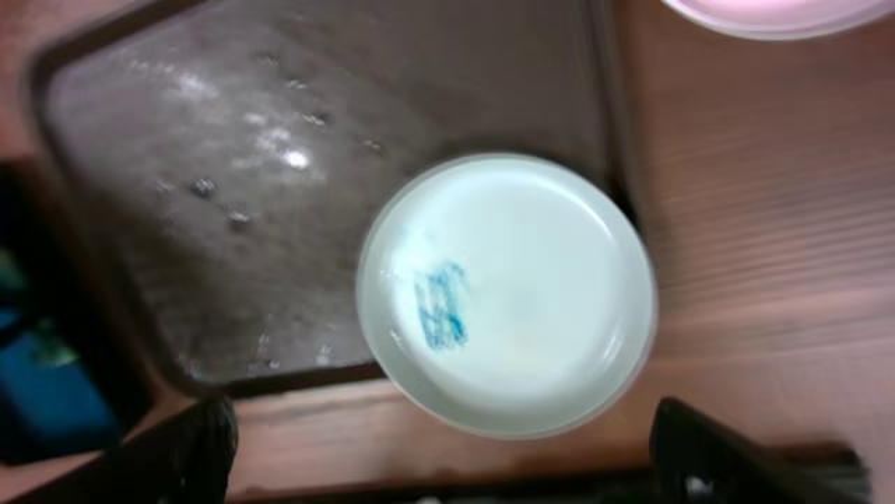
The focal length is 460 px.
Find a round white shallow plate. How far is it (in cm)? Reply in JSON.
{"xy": [508, 284], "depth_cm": 30.9}
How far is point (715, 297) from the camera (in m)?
0.290
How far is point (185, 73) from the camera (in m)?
0.312
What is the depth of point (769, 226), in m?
0.270
